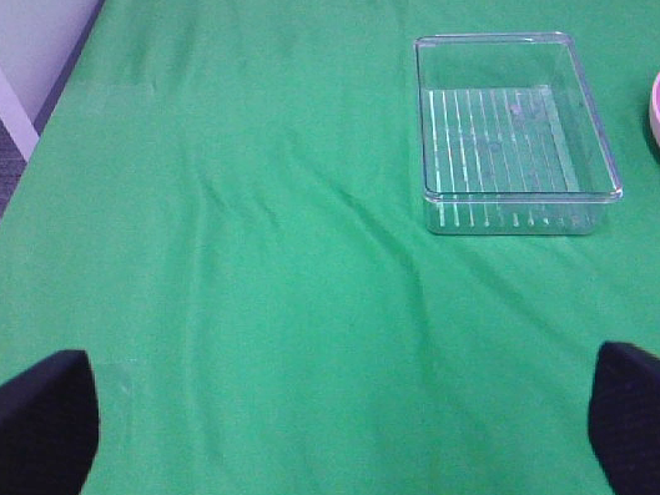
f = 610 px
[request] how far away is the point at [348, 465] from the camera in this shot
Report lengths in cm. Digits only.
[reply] 35.9
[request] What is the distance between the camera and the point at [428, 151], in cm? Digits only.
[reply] 51.4
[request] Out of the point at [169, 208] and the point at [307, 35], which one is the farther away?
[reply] point at [307, 35]
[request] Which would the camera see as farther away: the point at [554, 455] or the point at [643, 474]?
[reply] point at [554, 455]
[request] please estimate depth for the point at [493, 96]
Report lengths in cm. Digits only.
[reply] 55.3
